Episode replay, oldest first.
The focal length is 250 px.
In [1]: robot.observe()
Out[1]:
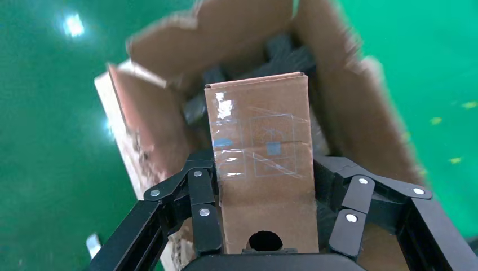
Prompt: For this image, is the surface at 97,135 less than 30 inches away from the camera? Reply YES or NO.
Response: YES

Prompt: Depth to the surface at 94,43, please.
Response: 20.4 inches

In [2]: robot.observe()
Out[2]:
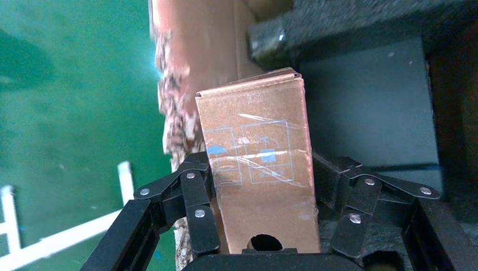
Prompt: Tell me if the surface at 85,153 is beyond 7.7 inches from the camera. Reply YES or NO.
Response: YES

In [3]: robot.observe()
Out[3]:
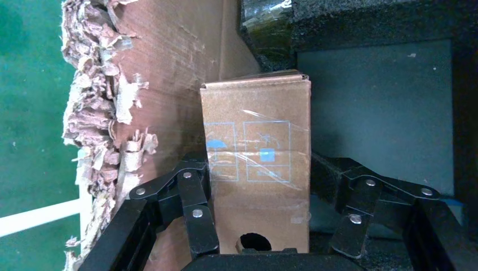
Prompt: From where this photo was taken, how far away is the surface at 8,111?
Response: 14.3 inches

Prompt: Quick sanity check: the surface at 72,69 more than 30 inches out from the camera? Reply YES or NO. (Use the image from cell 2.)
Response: NO

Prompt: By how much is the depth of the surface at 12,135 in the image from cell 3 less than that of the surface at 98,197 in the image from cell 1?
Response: 6.7 inches

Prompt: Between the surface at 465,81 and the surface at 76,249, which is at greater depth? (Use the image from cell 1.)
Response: the surface at 76,249

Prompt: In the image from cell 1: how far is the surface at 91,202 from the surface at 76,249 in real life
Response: 4.6 inches

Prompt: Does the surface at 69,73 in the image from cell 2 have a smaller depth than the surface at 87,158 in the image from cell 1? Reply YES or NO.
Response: YES

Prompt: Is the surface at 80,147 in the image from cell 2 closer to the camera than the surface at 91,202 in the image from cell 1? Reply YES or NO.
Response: YES

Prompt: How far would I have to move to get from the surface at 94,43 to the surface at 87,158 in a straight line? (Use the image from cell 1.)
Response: 9.7 inches

